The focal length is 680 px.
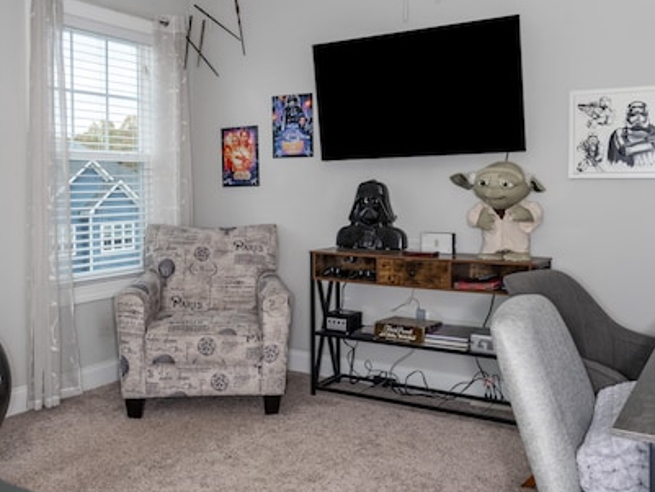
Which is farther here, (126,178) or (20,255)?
(126,178)

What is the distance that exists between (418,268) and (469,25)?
4.25 feet

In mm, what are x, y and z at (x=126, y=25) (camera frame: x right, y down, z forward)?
(-1254, -1375, 4097)

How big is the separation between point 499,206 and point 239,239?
1.55 meters

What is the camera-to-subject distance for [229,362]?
136 inches

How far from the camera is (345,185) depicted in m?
4.15

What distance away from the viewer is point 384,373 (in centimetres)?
413

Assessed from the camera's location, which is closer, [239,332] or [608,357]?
[608,357]

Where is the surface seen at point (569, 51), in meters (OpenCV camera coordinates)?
(1.23, -1.00, 3.45)

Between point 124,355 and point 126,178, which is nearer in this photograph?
point 124,355

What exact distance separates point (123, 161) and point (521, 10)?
8.21 feet

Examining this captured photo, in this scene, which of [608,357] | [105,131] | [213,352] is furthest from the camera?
[105,131]

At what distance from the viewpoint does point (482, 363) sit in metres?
3.78

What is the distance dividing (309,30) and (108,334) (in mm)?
2260

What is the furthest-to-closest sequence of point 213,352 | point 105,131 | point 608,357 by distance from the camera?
point 105,131, point 213,352, point 608,357

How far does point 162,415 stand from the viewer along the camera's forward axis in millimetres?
3514

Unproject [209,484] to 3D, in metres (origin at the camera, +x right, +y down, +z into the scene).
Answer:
(-0.47, 0.95, 2.74)

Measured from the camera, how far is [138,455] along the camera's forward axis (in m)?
3.02

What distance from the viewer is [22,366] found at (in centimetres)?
362

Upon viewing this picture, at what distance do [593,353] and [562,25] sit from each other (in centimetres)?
168

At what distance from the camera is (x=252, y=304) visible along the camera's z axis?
4021mm

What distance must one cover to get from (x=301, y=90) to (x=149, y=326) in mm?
1736

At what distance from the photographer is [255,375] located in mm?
3470
